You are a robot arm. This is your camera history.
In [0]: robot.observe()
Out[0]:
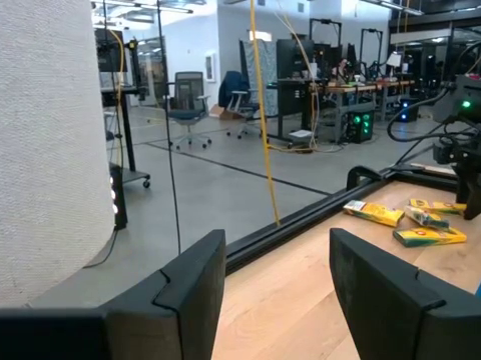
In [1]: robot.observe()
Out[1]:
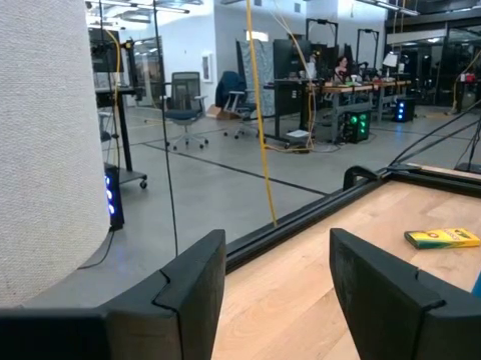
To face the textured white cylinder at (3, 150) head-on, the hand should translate 10.4 centimeters left and 2.5 centimeters up.
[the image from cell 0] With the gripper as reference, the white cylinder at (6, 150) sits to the left.
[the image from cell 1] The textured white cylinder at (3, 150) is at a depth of 12.5 centimeters.
